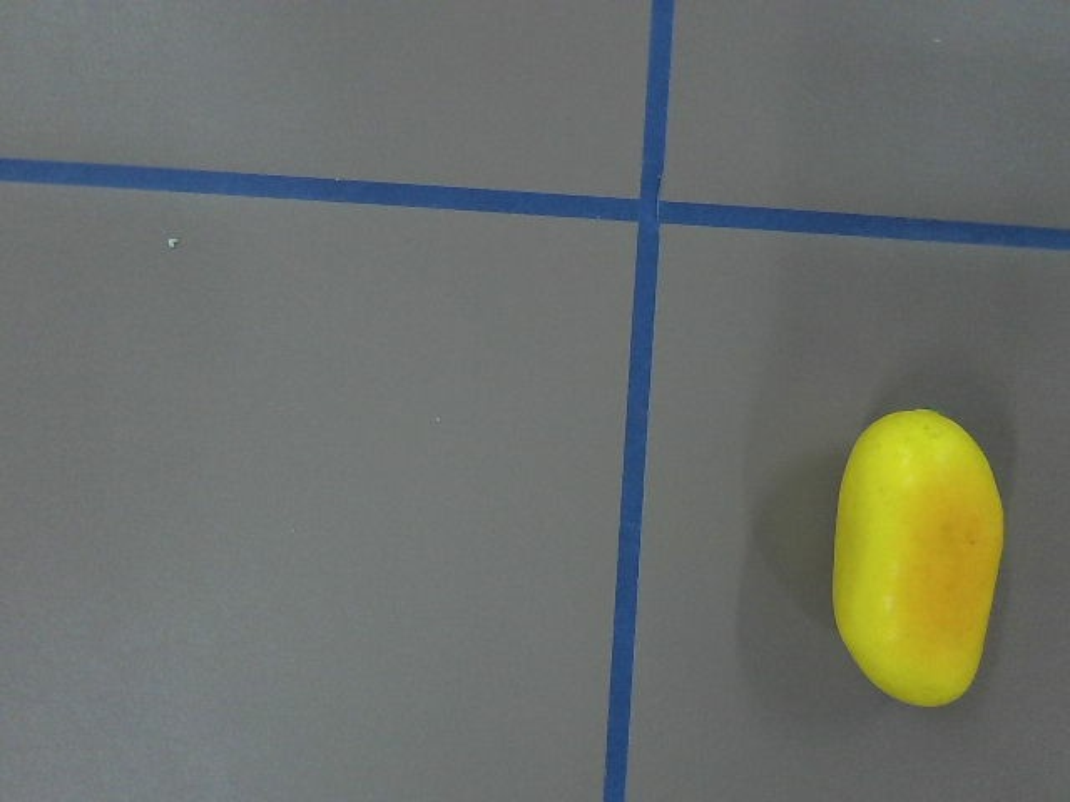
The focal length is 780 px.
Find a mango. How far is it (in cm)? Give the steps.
Pixel: (918, 557)
Edge pixels: (901, 700), (933, 411)
Span in the image = sqrt((933 - 901)^2 + (700 - 411)^2) = 291 px
Physical span ≈ 11.3 cm
Depth = focal length * physical span / span in the image = 780 * 11.3 / 291 = 30.3 cm
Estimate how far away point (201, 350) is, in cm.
34.2
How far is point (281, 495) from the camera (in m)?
0.345
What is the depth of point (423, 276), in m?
0.342
